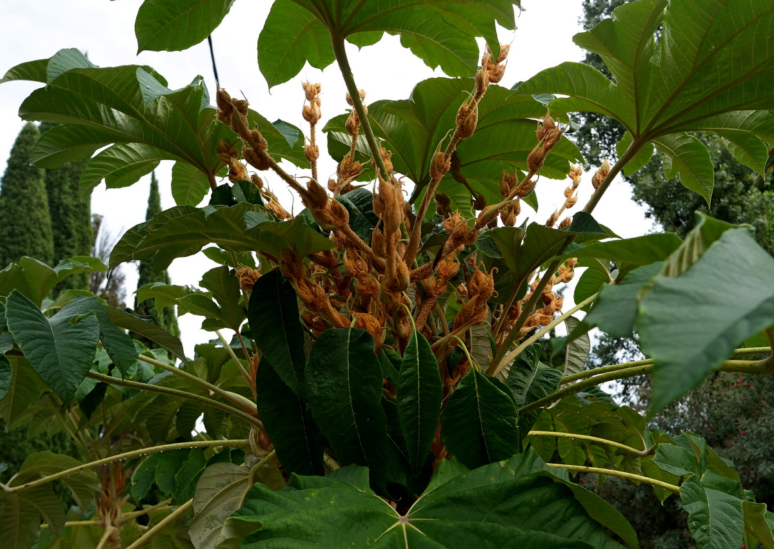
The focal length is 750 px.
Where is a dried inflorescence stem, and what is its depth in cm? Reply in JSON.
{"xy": [459, 135], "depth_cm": 103.0}
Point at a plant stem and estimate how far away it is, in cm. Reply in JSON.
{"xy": [177, 394], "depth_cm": 126.1}
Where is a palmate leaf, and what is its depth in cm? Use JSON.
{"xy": [434, 124], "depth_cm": 128.3}
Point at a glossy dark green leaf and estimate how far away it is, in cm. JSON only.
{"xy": [217, 232], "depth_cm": 104.6}
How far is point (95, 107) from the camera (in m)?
1.27
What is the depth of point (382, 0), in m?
1.08
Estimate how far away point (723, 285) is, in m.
0.61
